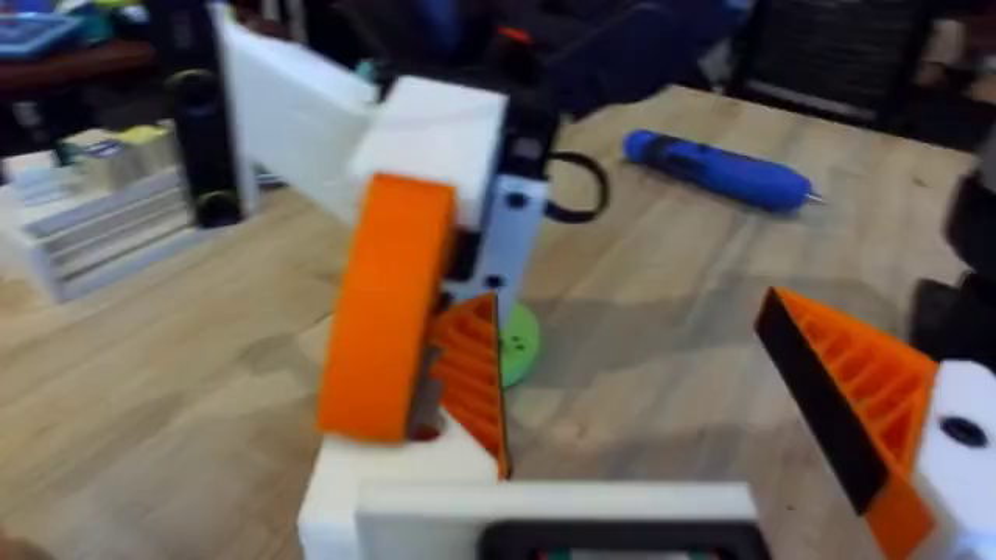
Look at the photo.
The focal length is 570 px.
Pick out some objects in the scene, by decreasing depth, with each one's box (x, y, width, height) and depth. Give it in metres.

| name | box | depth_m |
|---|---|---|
| black mesh chair | [727, 0, 208, 129] | 1.464 |
| blue electric screwdriver | [624, 131, 199, 82] | 0.573 |
| green round disc | [501, 303, 39, 86] | 0.393 |

